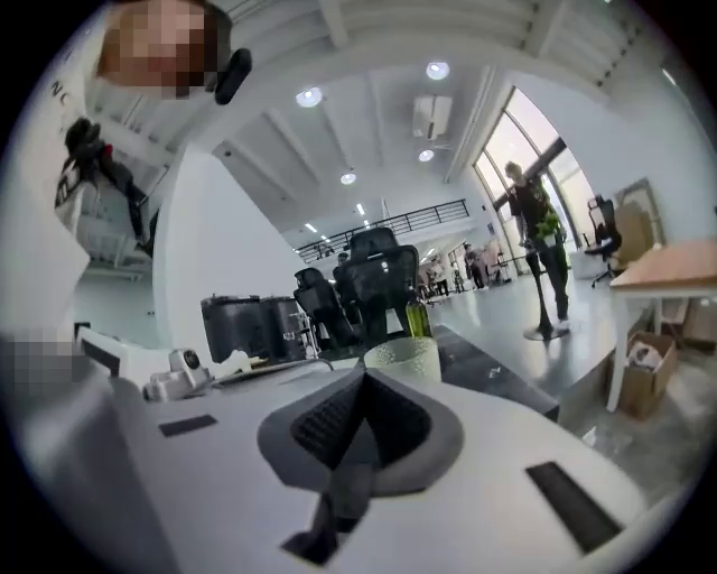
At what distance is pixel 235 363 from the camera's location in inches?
19.39

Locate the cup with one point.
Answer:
(403,355)

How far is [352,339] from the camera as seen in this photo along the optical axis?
4.481 feet

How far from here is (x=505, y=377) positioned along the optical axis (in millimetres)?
184

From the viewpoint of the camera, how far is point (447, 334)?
1.564 ft
